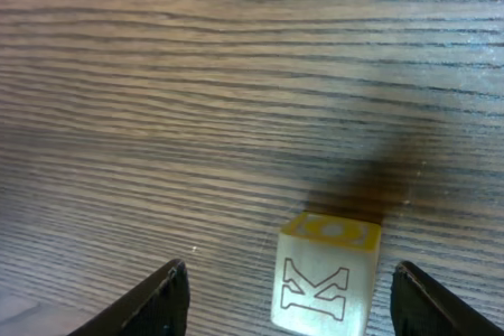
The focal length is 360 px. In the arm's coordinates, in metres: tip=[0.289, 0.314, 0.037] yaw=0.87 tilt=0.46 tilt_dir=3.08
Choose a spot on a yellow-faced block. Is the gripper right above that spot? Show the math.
Yellow-faced block: at (327, 250)
Where the gripper would land: (301, 261)
Error right in the image ≈ 0.007 m
Error up in the image ≈ 0.004 m
Image right, in the arm's axes = (cos(yaw), sin(yaw)) = (cos(0.87), sin(0.87)) = (0.645, 0.764)
Image up, in the arm's axes = (-sin(yaw), cos(yaw)) = (-0.764, 0.645)
Move = error right * image right + error up * image up = 0.007 * (0.645, 0.764) + 0.004 * (-0.764, 0.645) = (0.001, 0.008) m
New position = tip + move = (0.289, 0.314) + (0.001, 0.008) = (0.290, 0.322) m
Length of the move = sqrt(0.001^2 + 0.008^2) = 0.008 m
Lined up (within 0.02 m)? 0.008 < 0.02, so yes
